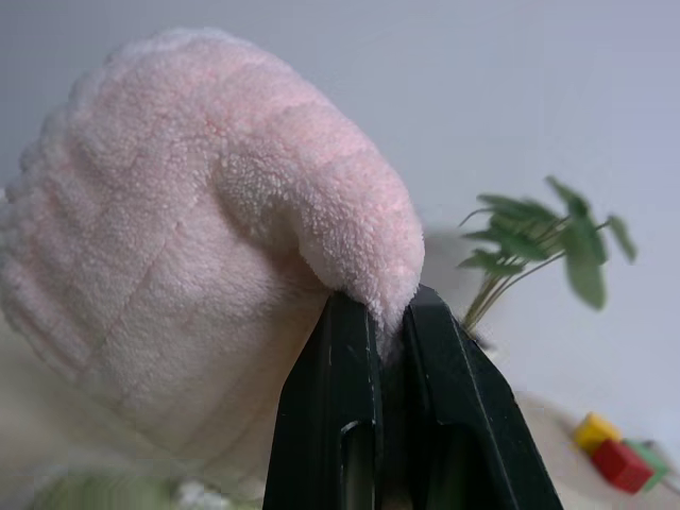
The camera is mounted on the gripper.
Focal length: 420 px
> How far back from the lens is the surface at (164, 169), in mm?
The depth is 84mm.
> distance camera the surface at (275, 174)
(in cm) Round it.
I'd say 8cm.
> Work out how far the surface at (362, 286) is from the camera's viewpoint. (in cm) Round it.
It's roughly 7cm from the lens.
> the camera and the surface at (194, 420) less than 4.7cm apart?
No
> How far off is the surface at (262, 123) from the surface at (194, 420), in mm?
Straight line: 70mm.
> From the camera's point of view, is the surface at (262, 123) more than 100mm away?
No
